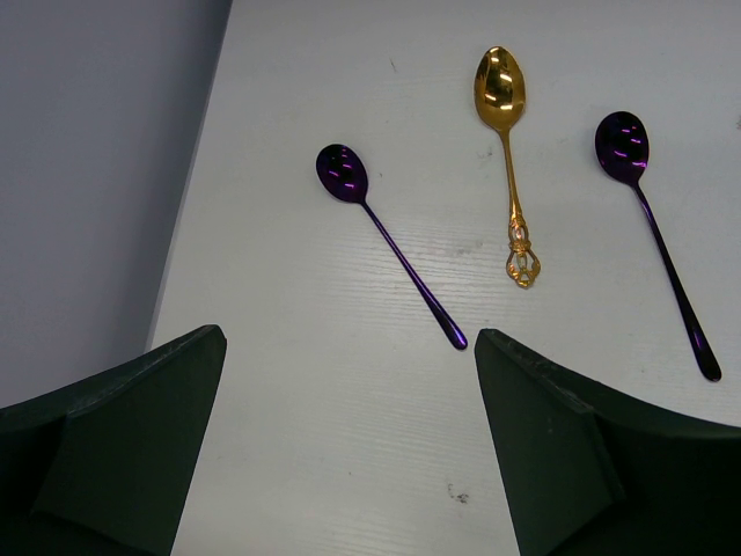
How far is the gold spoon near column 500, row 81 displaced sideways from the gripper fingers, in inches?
Right 4.5 inches.

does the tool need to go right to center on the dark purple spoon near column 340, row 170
Nope.

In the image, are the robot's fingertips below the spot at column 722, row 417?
Nope.

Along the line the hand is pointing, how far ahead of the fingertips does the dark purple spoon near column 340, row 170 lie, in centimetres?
24.0 centimetres.

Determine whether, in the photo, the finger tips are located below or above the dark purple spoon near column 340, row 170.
Below.

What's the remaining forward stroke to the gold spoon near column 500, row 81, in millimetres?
284 millimetres.

